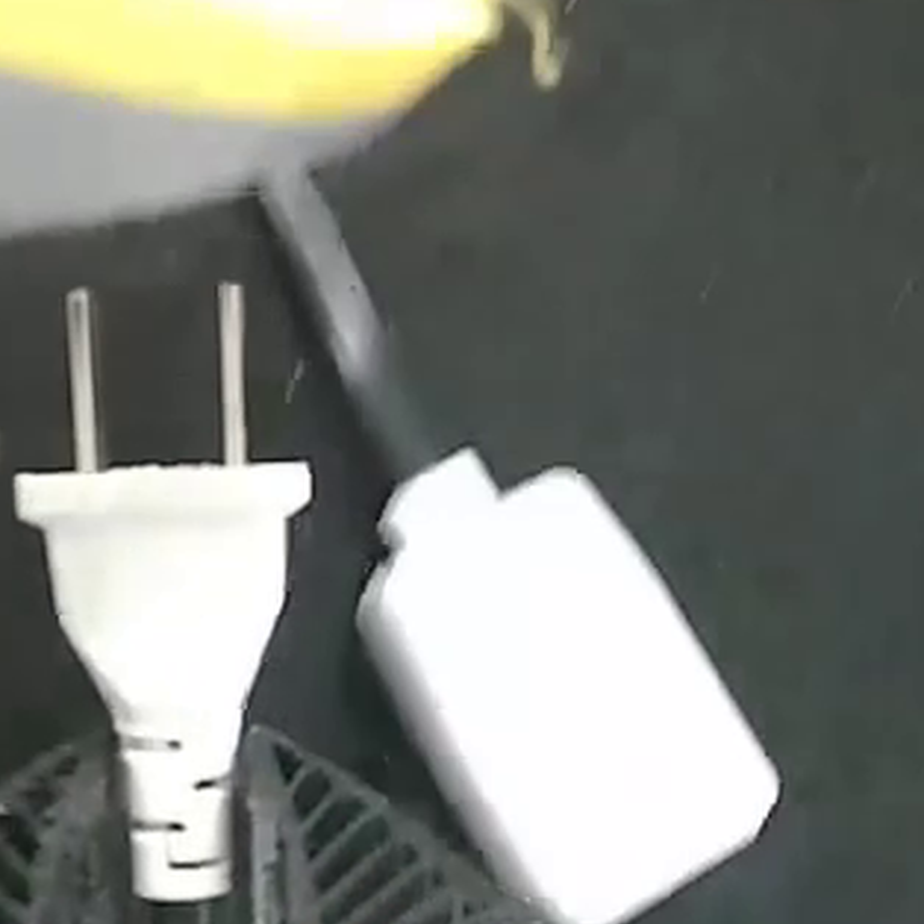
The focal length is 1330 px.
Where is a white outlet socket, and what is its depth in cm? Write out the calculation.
Position in the image: (566, 698)
Edge pixels: (420, 472), (676, 888)
Size in the image = √((676 − 420)² + (888 − 472)²) = 488 px
Physical size ≈ 5.7 cm
Distance = focal length × physical size / size in the image = 1330 × 5.7 / 488 = 15.5 cm
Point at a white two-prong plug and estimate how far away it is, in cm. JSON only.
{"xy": [154, 572], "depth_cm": 11.1}
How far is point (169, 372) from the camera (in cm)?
17.0
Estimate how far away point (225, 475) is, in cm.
10.9
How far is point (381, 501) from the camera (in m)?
0.173
